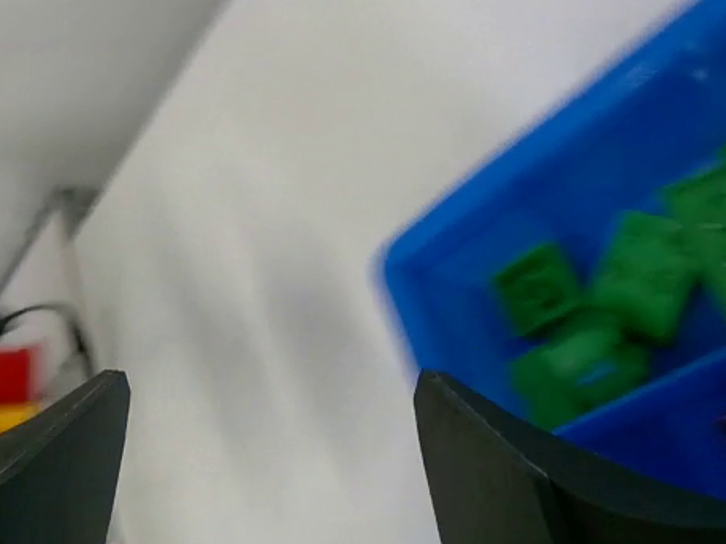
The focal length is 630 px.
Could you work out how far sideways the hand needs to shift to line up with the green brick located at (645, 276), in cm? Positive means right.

+14.4

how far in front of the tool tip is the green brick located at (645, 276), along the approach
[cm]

7.9

